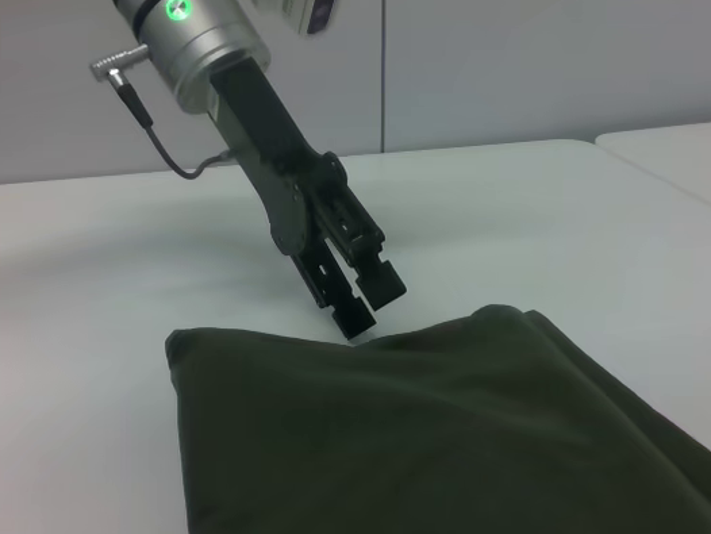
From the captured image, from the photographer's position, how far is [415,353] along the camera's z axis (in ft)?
1.401

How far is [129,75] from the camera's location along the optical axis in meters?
0.720

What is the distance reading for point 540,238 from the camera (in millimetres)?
592

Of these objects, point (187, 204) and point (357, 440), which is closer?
point (357, 440)

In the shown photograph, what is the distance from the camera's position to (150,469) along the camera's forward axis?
35.7 cm

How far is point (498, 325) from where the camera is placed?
1.454 ft

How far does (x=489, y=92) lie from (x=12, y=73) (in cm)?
43.0

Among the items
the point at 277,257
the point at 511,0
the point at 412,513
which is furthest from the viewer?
the point at 511,0

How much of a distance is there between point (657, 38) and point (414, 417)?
602 mm

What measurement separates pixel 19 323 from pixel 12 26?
1.004 feet

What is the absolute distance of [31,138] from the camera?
0.714m

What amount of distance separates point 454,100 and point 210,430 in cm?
50.9

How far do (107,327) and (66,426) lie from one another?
10.1 centimetres

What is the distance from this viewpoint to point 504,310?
1.492 feet

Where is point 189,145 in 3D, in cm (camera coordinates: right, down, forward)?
(-15.1, -11.1, 75.4)

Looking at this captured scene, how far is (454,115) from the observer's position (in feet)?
2.636

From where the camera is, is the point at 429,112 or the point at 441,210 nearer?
the point at 441,210

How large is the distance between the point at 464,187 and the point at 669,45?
29.9 centimetres

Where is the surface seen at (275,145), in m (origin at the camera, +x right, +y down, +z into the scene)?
(-0.044, -0.067, 0.450)

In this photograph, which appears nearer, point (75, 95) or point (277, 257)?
point (277, 257)

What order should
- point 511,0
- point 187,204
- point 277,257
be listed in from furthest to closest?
point 511,0 > point 187,204 > point 277,257

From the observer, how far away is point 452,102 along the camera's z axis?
798 mm

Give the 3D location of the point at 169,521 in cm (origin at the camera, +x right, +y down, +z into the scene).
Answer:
(-7.4, 10.2, 32.6)
